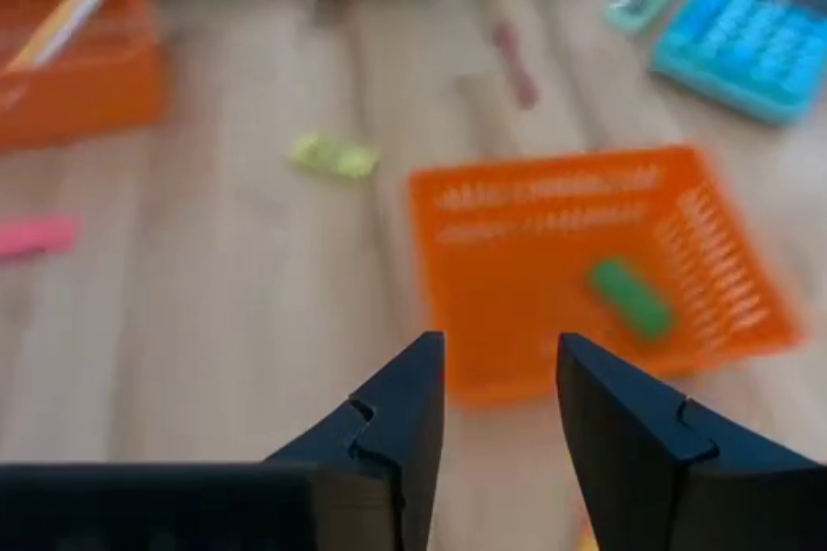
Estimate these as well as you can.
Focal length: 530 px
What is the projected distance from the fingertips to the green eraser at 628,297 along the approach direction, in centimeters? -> 15.4 cm
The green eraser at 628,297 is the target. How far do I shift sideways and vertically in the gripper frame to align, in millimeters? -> 77 mm to the right and 57 mm down
